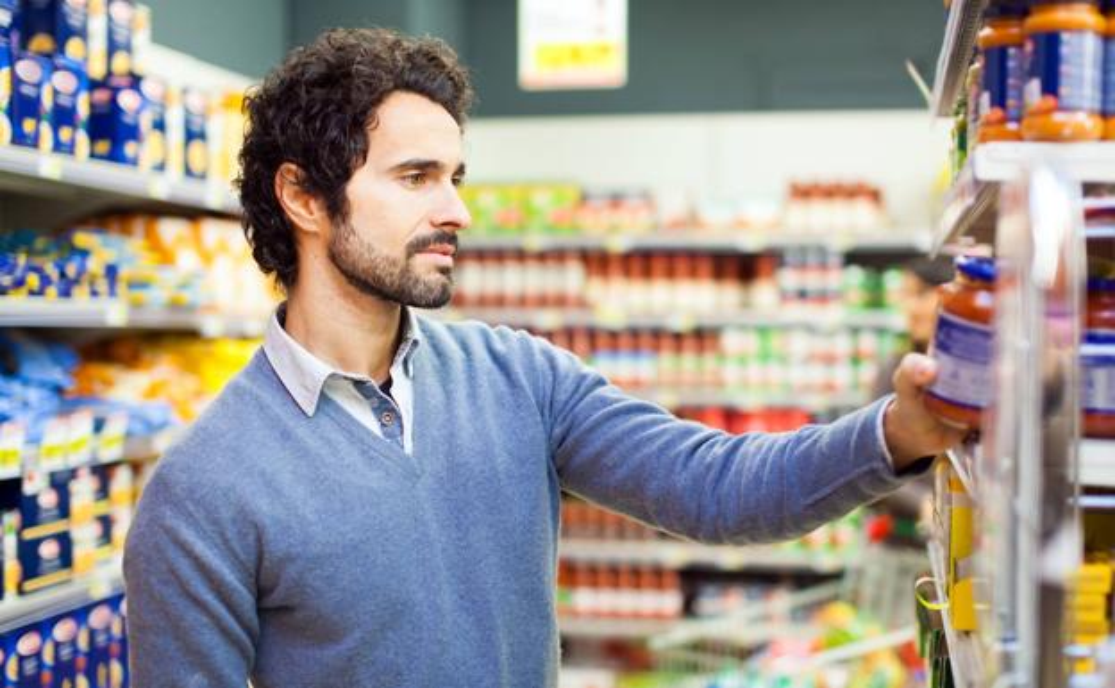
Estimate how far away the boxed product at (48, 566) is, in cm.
328.3
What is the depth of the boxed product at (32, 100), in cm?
315.0
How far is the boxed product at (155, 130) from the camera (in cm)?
379.5
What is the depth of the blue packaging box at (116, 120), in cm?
360.7
